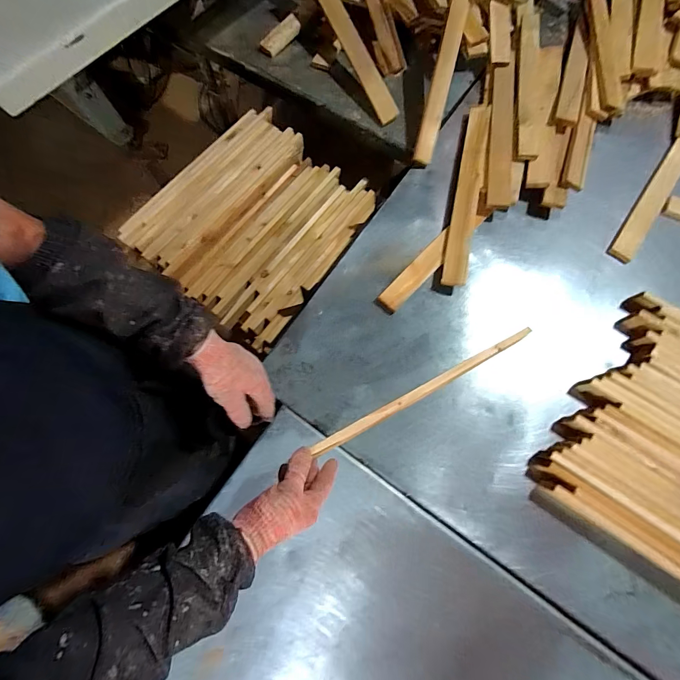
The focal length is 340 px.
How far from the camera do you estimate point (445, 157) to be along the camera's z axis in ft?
2.657

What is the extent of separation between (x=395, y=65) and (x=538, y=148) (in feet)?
1.323

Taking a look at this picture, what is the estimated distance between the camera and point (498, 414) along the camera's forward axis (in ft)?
2.193

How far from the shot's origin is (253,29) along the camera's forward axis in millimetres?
882

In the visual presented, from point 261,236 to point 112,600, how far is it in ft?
2.421

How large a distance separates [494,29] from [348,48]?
1.434ft

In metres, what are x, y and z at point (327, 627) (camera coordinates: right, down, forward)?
(-0.020, 0.462, 0.597)

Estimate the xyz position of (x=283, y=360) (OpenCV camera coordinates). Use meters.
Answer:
(-0.112, 0.036, 0.690)

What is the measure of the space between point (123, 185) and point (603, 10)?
2019 mm

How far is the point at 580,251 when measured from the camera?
74.6 cm

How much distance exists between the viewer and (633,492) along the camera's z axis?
59.1 cm

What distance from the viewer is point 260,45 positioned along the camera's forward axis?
872 mm

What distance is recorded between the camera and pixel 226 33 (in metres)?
0.874

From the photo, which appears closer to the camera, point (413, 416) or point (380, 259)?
point (413, 416)

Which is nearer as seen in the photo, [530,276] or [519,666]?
[519,666]

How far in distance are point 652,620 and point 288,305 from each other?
86.7 centimetres

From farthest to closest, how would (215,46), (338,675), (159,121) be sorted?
(159,121) → (215,46) → (338,675)

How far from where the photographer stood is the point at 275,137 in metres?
0.890

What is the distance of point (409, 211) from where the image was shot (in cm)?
77.4

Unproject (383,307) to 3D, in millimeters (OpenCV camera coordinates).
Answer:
(92, -73, 715)

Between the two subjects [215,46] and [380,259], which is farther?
[215,46]

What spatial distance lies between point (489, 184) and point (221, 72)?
1.525 metres

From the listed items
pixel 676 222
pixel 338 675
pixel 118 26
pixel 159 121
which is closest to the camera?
pixel 338 675
